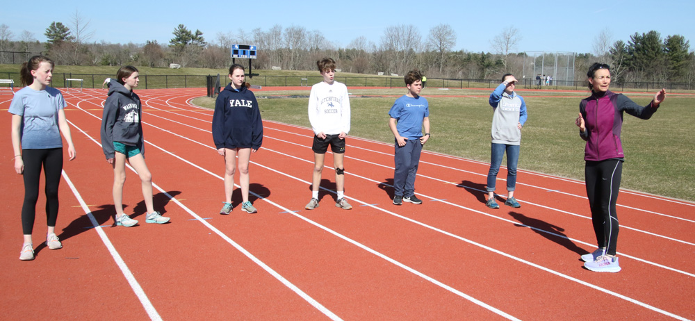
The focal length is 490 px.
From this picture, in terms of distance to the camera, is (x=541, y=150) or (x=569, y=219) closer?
(x=569, y=219)

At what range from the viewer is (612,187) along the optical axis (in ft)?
15.1

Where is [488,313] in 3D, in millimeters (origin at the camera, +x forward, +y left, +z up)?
(3818, -1096, -1183)

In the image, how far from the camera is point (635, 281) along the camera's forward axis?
176 inches

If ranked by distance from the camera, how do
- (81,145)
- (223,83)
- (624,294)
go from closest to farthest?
(624,294) → (81,145) → (223,83)

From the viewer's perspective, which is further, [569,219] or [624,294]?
[569,219]

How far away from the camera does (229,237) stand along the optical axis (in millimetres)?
5512

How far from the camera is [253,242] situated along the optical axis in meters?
5.34

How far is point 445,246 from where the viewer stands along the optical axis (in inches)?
210

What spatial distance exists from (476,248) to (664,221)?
297 centimetres

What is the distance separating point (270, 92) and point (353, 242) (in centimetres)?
3394

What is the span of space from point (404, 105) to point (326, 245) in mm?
2531

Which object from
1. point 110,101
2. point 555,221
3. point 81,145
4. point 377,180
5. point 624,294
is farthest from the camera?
point 81,145

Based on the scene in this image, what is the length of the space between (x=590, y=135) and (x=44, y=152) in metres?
5.28

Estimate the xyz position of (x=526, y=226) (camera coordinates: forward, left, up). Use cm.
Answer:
(616, -224, -82)

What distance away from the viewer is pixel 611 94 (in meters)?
4.73

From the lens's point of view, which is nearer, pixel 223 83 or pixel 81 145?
pixel 81 145

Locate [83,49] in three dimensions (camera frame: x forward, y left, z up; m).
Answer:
(71.88, 38.49, 16.18)

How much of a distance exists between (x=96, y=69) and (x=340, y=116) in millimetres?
59053

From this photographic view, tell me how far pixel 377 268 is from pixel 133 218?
11.0ft

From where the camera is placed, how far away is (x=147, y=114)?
20.9 meters

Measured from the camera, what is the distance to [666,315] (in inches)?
150

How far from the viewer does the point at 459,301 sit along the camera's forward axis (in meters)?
4.01
